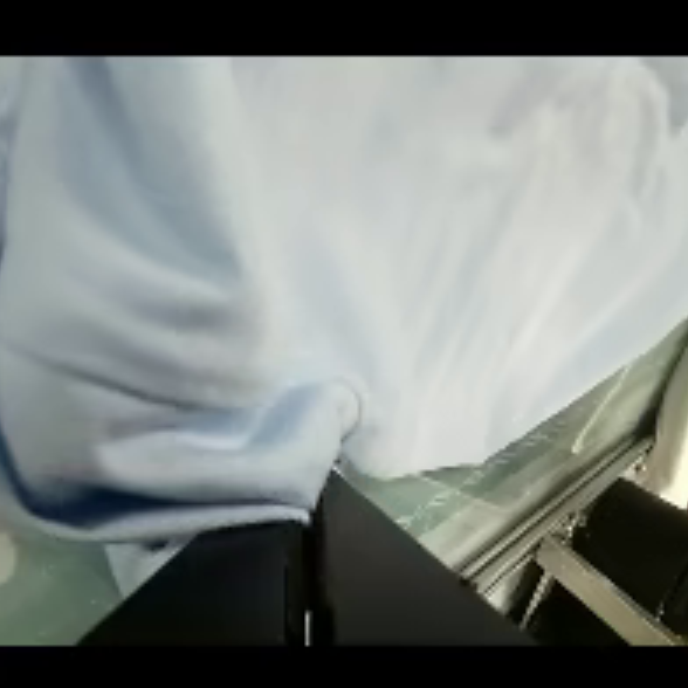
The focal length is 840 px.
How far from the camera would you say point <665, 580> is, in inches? Around 22.1 in
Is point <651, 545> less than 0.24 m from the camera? No
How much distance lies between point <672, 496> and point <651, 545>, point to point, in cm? Around 20.1 cm
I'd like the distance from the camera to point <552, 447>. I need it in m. Around 0.536 m
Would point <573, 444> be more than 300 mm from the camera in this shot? Yes
